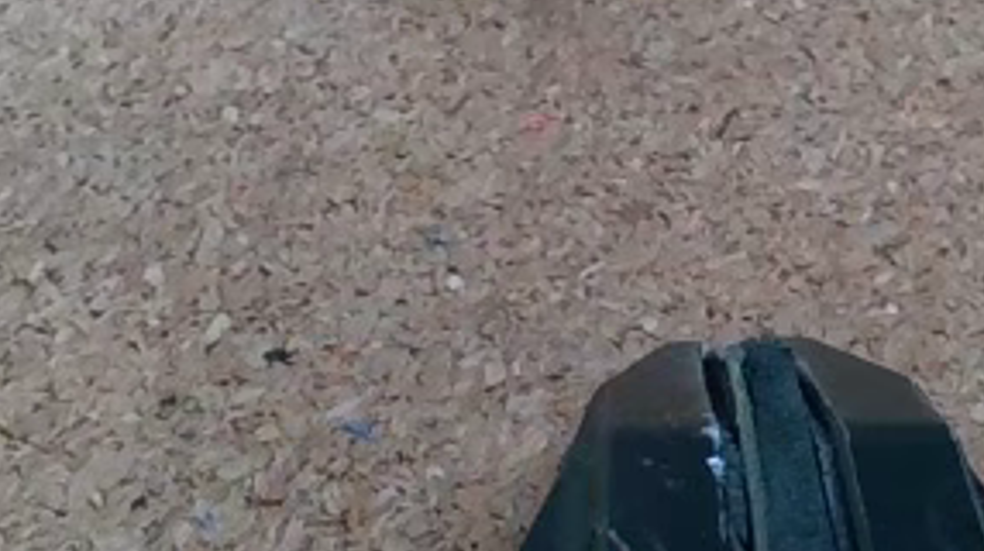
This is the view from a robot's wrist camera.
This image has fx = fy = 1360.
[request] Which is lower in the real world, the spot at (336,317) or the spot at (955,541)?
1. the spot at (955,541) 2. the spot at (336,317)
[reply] 2.
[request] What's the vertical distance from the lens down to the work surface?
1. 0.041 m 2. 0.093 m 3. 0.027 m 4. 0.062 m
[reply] 2.
